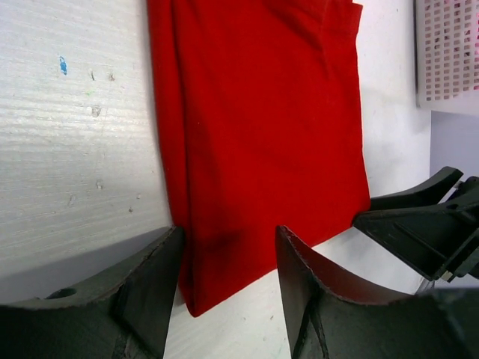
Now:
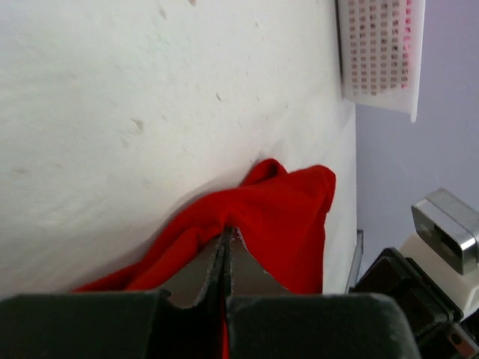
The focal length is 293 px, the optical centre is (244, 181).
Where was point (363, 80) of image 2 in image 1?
[436, 86]
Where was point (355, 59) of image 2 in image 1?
[429, 68]
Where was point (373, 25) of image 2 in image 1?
[446, 37]
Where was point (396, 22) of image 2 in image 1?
[468, 31]
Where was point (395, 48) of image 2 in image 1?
[467, 54]
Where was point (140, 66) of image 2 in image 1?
out of view
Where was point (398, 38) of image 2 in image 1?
[470, 45]
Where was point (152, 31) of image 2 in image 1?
out of view
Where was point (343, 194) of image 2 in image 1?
hidden
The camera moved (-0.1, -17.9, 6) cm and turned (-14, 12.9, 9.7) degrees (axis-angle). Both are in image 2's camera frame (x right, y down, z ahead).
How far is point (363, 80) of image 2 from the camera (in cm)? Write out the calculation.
Same point in image 1: (436, 86)
Lens distortion: small
Corrected for the turn = (436, 86) rotated by (14, -12.9, -9.7) degrees = (346, -13)
Shift in y = -13 - 80 = -93 px
Pixels from centre = -13 - 181 = -194 px
Depth = (focal length × move down - pixels from centre × move ahead) / shift = (293 × (-17.9) - (-194) × 6) / (-93) = (-5244.7 - (-1164)) / (-93) = -4080.7 / (-93) = 43.9 cm
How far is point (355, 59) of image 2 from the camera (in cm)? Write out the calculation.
Same point in image 1: (429, 68)
Lens distortion: small
Corrected for the turn = (429, 68) rotated by (14, -12.9, -9.7) degrees = (338, -33)
Shift in y = -33 - 59 = -92 px
Pixels from centre = -33 - 181 = -214 px
Depth = (focal length × move down - pixels from centre × move ahead) / shift = (293 × (-17.9) - (-214) × 6) / (-92) = (-5244.7 - (-1284)) / (-92) = -3960.7 / (-92) = 43.1 cm
